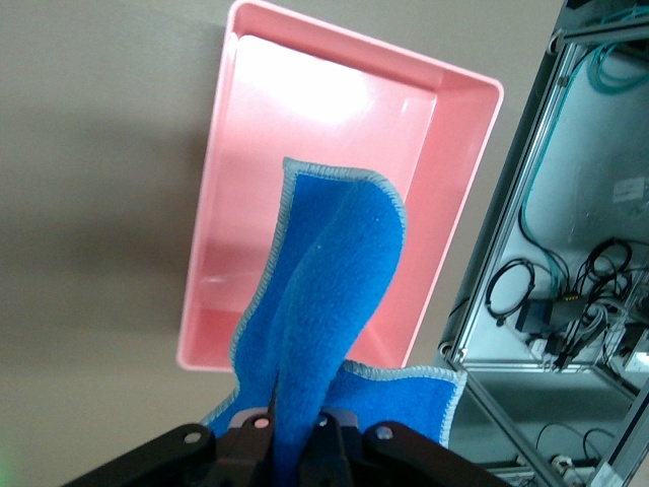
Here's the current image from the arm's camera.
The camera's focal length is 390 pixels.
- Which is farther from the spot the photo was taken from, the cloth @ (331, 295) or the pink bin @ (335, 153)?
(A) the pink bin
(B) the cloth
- (A) the pink bin
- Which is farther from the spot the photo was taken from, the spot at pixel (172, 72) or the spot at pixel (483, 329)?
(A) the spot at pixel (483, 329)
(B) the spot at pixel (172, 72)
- (A) the spot at pixel (483, 329)
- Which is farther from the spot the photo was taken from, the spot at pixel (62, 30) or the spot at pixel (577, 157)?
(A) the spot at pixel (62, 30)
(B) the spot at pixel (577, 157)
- (B) the spot at pixel (577, 157)
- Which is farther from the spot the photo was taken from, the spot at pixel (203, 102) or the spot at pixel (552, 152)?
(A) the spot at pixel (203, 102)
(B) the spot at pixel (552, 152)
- (B) the spot at pixel (552, 152)
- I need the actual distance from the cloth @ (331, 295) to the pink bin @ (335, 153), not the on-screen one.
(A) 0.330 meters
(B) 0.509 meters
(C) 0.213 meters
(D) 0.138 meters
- (A) 0.330 meters
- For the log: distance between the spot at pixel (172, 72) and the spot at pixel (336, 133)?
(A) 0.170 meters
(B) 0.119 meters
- (A) 0.170 meters
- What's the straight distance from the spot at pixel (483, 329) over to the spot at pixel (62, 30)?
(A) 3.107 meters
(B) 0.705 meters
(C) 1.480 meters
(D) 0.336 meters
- (C) 1.480 meters
